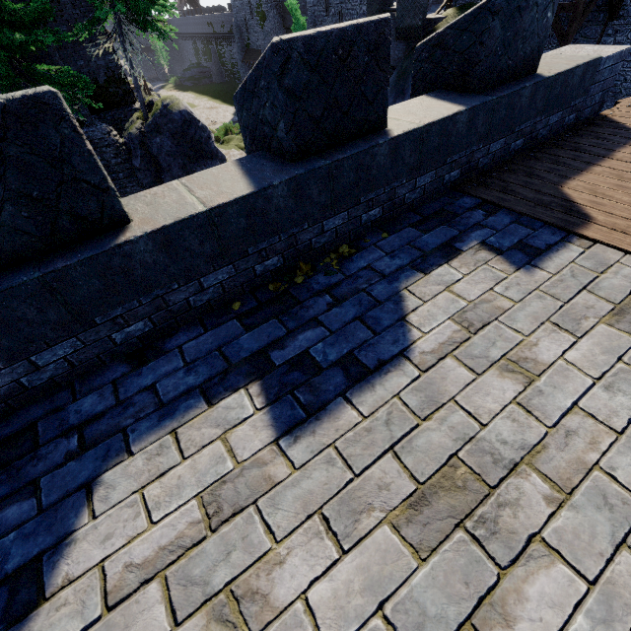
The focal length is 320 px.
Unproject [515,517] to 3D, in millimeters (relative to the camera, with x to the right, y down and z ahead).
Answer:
(1184, 1196, 1871)

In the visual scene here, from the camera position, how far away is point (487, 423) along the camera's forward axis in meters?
2.27

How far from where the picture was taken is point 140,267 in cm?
272

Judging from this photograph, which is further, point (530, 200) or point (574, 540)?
point (530, 200)

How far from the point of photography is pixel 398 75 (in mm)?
18016

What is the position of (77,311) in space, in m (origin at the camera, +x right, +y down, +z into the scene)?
(-1.98, -0.04, 2.62)

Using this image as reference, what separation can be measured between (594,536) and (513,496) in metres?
0.40

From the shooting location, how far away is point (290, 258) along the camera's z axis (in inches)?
143

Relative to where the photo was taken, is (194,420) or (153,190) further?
(153,190)

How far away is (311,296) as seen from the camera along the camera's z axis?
3428 millimetres

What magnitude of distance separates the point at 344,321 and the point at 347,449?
48.1 inches

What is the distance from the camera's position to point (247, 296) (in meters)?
3.53

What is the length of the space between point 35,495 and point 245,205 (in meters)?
2.78

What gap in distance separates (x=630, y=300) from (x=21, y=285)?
5.10 metres

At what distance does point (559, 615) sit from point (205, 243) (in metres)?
3.40

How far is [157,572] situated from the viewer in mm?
1889

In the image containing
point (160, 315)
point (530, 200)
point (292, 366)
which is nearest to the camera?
point (292, 366)

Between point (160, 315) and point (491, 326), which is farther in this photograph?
point (160, 315)

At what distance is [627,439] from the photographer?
209 centimetres

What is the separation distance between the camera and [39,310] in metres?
2.46

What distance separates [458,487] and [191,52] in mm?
99467

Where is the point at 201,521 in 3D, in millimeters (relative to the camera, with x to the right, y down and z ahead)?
(-739, 1334, 2047)

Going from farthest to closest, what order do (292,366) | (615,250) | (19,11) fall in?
(19,11)
(615,250)
(292,366)
